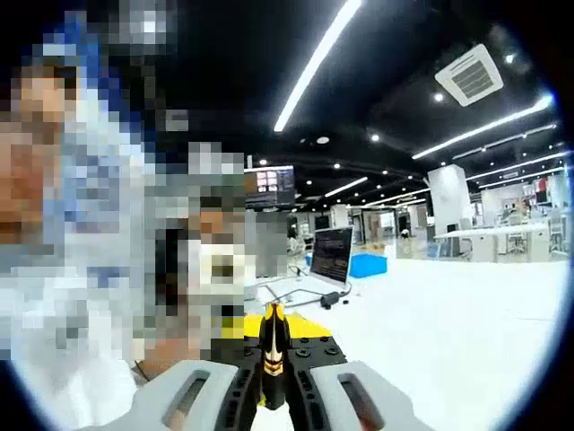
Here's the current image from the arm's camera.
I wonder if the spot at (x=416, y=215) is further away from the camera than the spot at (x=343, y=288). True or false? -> true
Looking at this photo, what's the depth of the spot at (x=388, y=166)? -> 14.0 ft
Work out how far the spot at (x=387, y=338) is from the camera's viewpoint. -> 1.0 ft
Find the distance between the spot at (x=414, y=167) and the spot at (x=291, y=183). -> 15.5 ft
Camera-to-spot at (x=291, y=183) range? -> 5.3 ft
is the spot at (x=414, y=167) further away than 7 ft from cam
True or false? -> true
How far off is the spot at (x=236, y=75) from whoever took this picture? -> 5.9 ft
